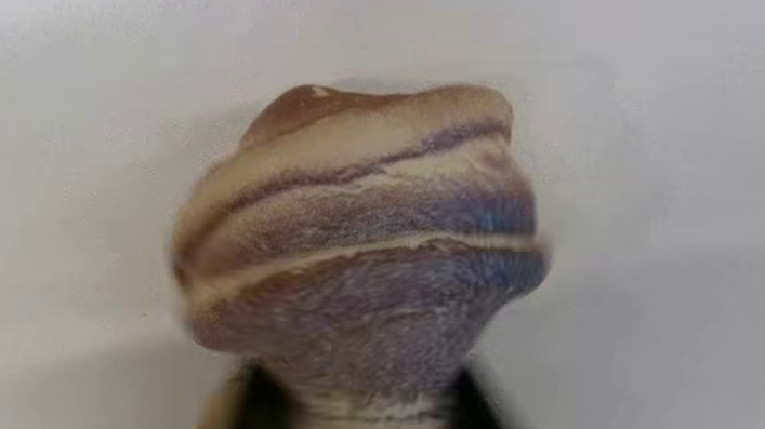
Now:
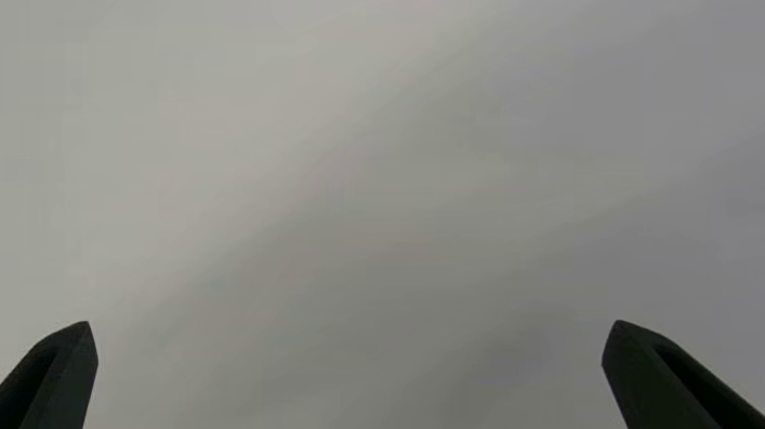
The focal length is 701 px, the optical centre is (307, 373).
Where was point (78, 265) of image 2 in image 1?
out of view
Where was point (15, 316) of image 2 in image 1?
[685, 217]
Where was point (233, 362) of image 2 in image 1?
out of view
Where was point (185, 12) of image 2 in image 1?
out of view
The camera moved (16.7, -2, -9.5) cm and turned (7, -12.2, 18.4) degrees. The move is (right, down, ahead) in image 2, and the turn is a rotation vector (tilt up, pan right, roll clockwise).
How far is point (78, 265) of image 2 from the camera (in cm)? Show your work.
Match in image 1: out of view, so can't triangulate
Depth by eye ≈ 19.6 cm
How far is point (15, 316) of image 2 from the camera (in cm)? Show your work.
Match in image 1: (685, 217)
Lens distortion: small
With the camera's turn undone = (685, 217) rotated by (-7, 12.2, -18.4) degrees = (819, 140)
Disparity in x = 819 - 15 = 804 px
Pixels from centre = 819 - 307 = 512 px
Depth = (focal length · move right - pixels from centre · move ahead) / disparity = (701 · 16.7 - 512 · (-9.5)) / 804 = (11706.7 - (-4864)) / 804 = 16570.7 / 804 = 20.6 cm
